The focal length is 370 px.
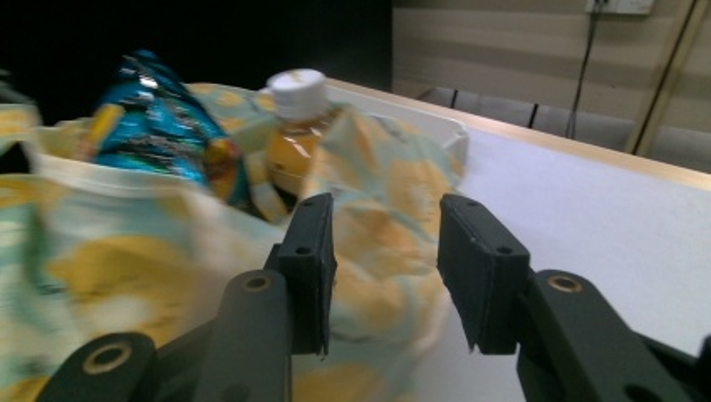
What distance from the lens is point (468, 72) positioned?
5.154 ft

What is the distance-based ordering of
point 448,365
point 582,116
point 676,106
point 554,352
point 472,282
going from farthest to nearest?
point 582,116, point 676,106, point 448,365, point 472,282, point 554,352

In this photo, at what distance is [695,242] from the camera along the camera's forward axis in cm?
28.2

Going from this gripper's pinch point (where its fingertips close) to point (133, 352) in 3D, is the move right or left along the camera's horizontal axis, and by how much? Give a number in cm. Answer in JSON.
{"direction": "left", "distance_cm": 4.2}

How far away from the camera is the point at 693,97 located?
3.750 ft

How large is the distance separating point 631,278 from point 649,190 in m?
0.123

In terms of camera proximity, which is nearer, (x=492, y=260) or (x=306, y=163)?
(x=492, y=260)

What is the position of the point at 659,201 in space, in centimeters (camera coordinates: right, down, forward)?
(27.1, 0.1, 32.1)

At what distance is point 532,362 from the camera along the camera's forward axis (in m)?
0.068

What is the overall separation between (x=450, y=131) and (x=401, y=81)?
1537 millimetres

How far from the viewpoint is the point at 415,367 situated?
231mm

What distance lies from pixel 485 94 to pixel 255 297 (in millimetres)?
1680

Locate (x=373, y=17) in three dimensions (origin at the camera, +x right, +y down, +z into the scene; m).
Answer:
(0.067, -0.675, 1.338)

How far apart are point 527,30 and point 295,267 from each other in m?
1.539

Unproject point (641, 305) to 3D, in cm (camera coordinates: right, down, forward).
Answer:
(19.4, 7.1, 24.5)

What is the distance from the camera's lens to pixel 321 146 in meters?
0.185

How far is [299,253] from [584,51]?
149.0 cm

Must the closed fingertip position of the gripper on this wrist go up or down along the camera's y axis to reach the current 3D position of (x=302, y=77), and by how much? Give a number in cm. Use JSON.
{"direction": "up", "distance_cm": 7.2}

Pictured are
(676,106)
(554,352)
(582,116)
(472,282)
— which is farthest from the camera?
(582,116)

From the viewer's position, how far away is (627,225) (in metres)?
0.305

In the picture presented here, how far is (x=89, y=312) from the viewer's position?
0.097 m

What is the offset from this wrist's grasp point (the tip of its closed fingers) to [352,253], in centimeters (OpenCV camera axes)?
(-1.0, 1.9, 6.5)

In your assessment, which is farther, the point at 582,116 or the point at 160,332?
the point at 582,116

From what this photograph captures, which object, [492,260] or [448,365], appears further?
[448,365]

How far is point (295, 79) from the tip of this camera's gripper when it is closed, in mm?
115

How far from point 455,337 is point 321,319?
197 millimetres

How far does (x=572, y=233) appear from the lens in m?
0.305
